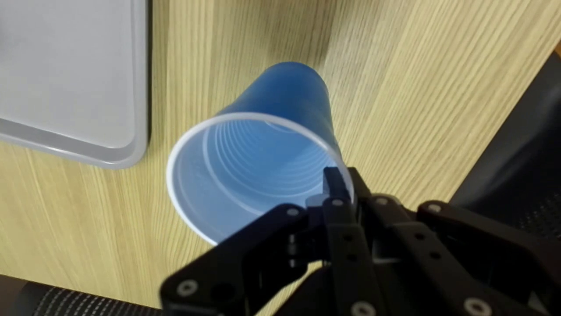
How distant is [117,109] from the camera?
1.126 ft

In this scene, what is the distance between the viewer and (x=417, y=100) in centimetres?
29.8

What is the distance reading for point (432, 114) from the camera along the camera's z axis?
1.000 ft

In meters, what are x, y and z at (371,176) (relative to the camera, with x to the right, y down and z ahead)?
(0.098, 0.024, 0.357)

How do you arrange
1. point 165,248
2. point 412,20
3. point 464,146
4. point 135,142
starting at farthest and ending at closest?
point 165,248
point 135,142
point 464,146
point 412,20

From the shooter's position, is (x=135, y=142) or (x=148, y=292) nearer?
(x=135, y=142)

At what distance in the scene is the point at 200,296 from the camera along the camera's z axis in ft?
0.266

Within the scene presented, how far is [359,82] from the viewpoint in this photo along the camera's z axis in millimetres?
295

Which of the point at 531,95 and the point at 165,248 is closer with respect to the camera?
the point at 165,248

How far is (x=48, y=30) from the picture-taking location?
30.0 cm

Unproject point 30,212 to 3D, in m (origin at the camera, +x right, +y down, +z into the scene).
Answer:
(-0.374, 0.086, 0.475)

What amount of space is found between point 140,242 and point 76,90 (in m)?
0.250

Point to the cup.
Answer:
[263, 153]

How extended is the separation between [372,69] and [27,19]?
1.049ft

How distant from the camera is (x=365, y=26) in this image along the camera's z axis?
26.6 centimetres

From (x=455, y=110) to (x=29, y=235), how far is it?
2.061 ft

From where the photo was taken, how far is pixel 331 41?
277mm

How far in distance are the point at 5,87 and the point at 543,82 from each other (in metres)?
0.765
